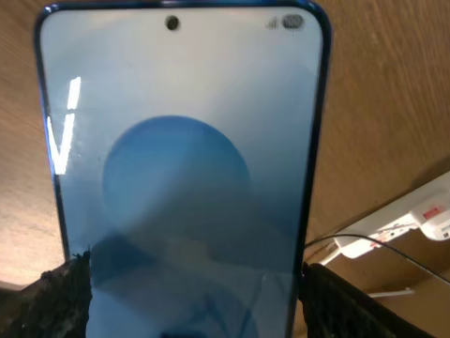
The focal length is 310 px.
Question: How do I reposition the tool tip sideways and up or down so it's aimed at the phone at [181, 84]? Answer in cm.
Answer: 0 centimeters left / 6 centimeters up

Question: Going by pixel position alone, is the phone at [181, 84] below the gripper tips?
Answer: no

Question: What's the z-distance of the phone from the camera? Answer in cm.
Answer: ~8 centimeters

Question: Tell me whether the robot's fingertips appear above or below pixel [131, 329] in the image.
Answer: above

